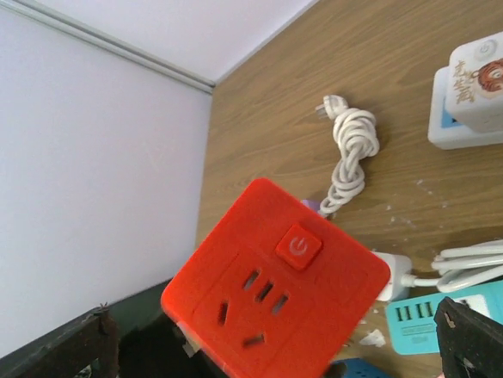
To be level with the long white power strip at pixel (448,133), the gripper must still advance 24 cm.
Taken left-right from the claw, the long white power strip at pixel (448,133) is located 16 cm right.
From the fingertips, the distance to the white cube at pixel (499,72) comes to 25 cm.
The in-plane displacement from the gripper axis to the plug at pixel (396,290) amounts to 12 cm right and 15 cm down.
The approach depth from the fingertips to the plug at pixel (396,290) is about 20 cm.
